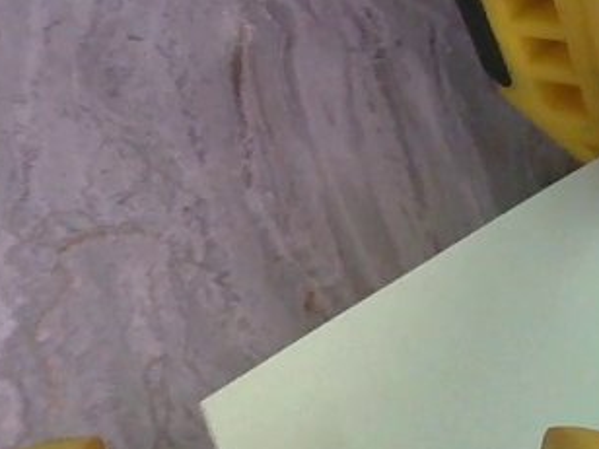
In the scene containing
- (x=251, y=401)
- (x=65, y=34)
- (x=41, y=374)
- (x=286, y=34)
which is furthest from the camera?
(x=286, y=34)

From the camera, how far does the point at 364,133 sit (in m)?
0.186

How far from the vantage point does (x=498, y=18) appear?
13.5 centimetres

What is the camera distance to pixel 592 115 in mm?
141

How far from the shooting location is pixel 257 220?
168mm

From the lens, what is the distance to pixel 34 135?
0.158 meters

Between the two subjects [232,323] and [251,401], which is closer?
[251,401]

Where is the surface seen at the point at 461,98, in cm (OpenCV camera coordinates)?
(4.3, -3.4, 20.0)

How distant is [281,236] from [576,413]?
70 mm

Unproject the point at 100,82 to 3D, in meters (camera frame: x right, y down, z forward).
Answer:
(-0.044, -0.031, 0.167)

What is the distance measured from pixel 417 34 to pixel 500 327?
0.330 feet

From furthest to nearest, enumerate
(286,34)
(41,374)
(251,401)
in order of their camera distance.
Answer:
(286,34) → (41,374) → (251,401)

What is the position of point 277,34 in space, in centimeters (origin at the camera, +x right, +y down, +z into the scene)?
(-0.5, -4.7, 18.7)

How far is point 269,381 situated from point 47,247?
0.067 m

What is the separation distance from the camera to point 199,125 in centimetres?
17.1

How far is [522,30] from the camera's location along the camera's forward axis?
135 millimetres

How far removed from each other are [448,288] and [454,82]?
0.305ft

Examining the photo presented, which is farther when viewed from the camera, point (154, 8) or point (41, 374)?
point (154, 8)

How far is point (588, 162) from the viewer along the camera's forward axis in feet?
0.503

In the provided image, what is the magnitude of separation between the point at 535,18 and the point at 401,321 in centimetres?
6.0

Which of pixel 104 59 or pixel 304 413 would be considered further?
pixel 104 59

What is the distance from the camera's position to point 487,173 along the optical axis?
194mm

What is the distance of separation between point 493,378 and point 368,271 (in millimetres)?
50
